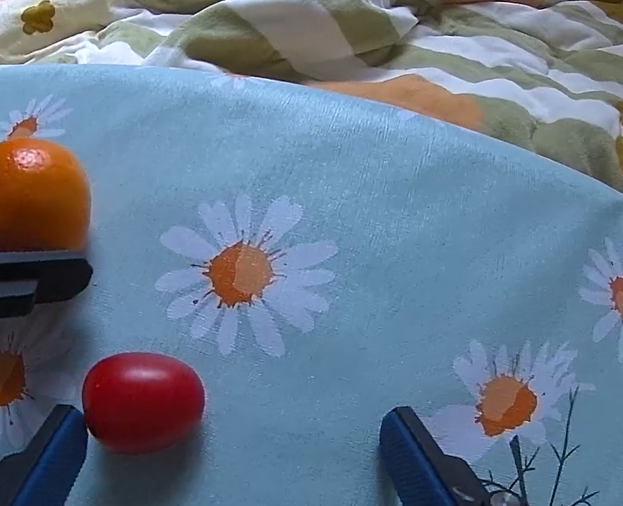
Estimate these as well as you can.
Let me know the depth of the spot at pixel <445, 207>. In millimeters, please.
156 mm

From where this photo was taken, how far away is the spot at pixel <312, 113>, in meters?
0.178 m

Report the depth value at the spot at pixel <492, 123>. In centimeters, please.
36.1 cm

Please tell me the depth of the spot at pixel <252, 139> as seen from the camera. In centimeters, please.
17.1 cm

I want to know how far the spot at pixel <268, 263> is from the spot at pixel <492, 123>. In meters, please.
0.308 m

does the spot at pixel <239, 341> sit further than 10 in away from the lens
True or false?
False

